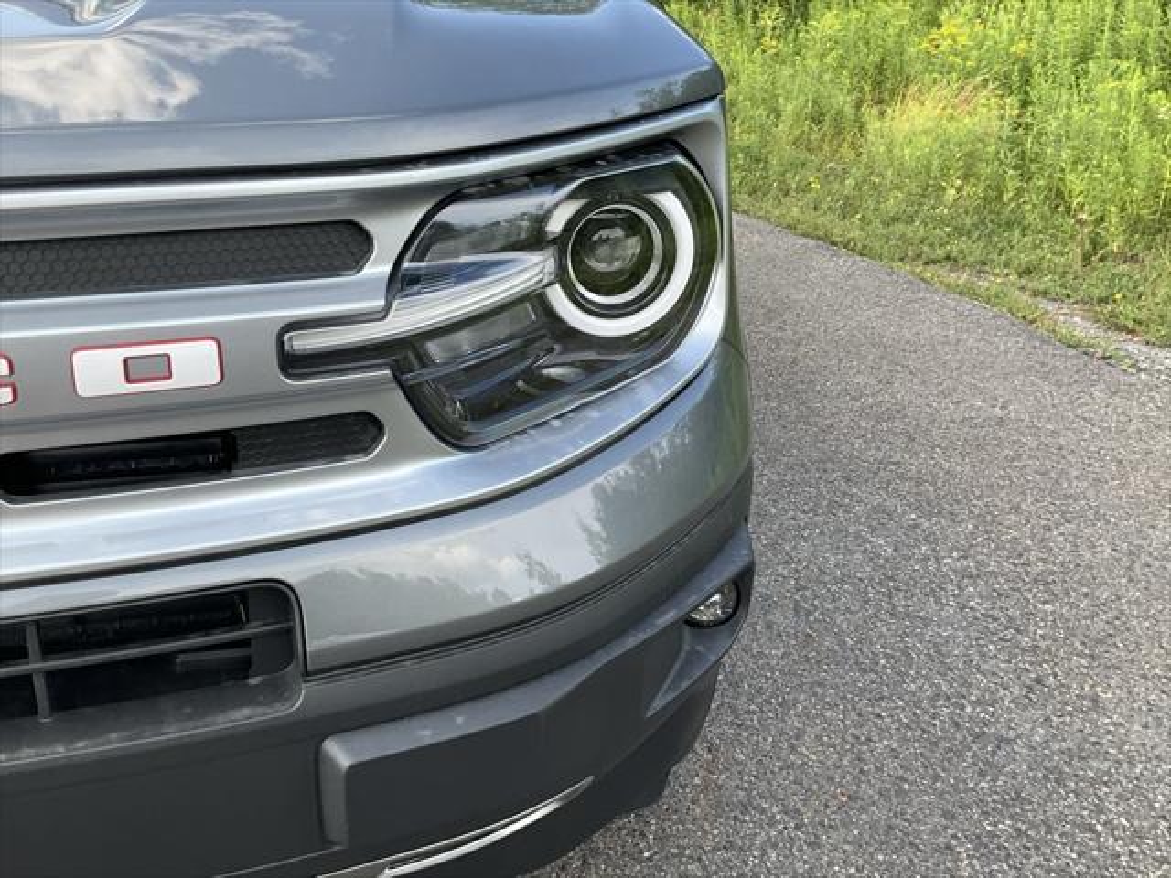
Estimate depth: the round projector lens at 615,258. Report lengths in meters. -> Around 1.664 m.
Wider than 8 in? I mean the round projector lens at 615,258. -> Nope.
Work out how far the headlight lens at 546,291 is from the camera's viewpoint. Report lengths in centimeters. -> Around 162.9 cm.
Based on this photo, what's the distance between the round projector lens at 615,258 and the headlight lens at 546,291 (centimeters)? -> Around 8.3 cm.
